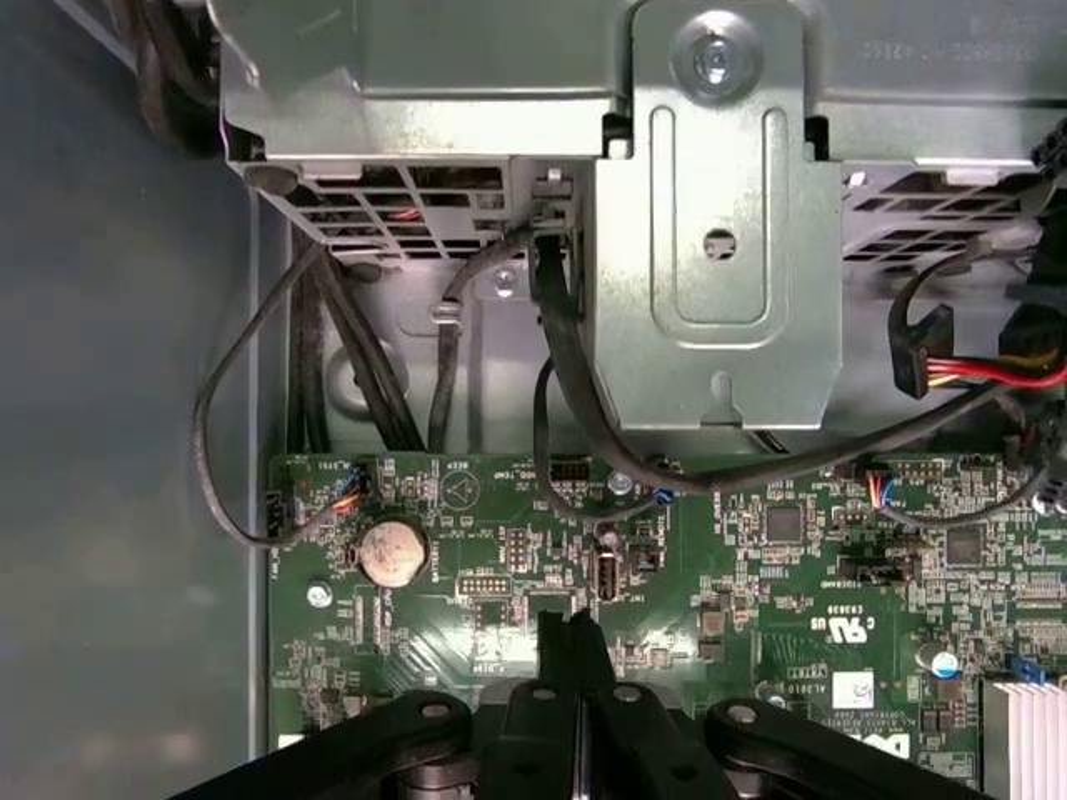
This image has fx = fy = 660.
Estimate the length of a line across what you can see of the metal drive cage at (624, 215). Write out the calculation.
Actual size ≈ 17.6 cm
Edge pixels: (285, 215), (1037, 215)
Apparent size = 1037 - 285 = 752 px
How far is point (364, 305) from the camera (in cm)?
22.7
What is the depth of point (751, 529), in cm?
21.1
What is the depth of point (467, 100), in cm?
12.9
